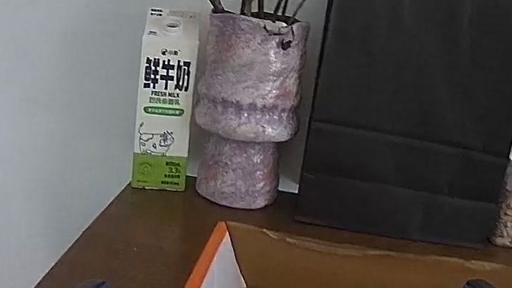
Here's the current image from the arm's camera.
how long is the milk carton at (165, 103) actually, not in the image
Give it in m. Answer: 0.231
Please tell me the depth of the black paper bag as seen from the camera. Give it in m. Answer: 0.625
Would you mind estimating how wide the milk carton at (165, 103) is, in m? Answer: 0.071
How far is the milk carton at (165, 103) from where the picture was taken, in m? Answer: 0.668
